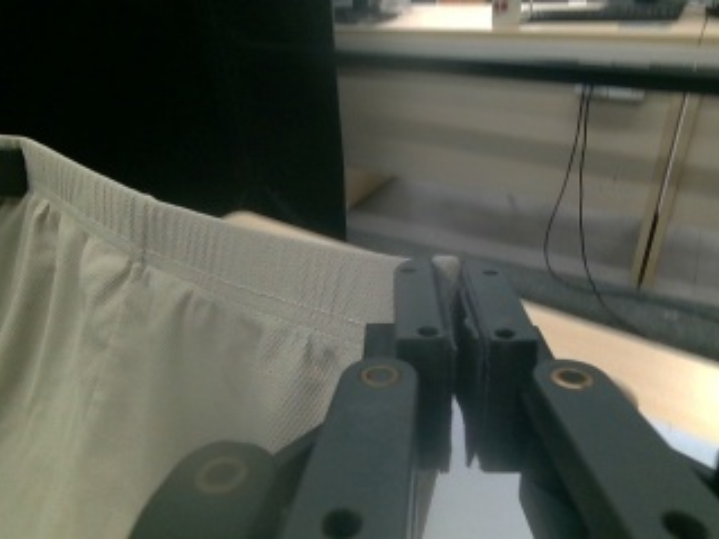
Comparing how far the spot at pixel column 454, row 286 and the spot at pixel column 587, row 77 are from the camera, the nearer is the spot at pixel column 454, row 286.
Comparing how far the spot at pixel column 365, row 245 and the spot at pixel column 428, row 86 are from the camera, the nearer is the spot at pixel column 428, row 86.
Comparing how far the spot at pixel column 261, row 32 and the spot at pixel column 360, row 203 are from the camera, the nearer is the spot at pixel column 261, row 32.
In camera coordinates, the spot at pixel column 596, row 288 has a depth of 1.46 m.
